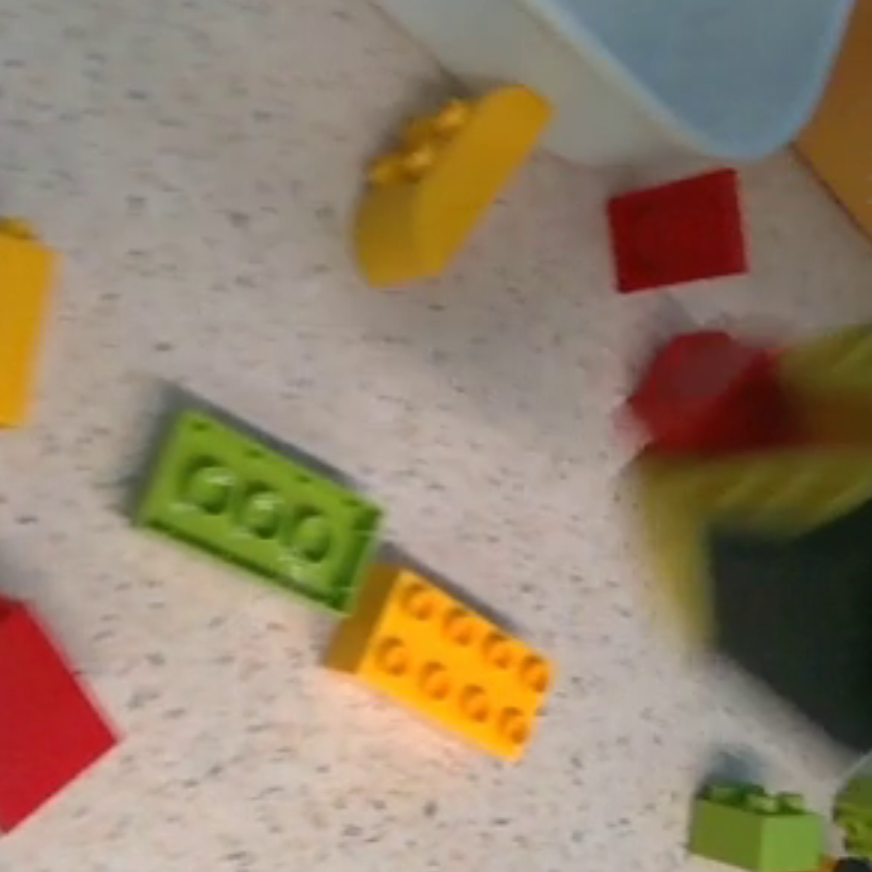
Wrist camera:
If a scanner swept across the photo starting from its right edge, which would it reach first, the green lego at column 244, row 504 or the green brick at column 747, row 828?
the green brick
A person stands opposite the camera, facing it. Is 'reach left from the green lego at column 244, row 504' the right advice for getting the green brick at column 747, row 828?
yes
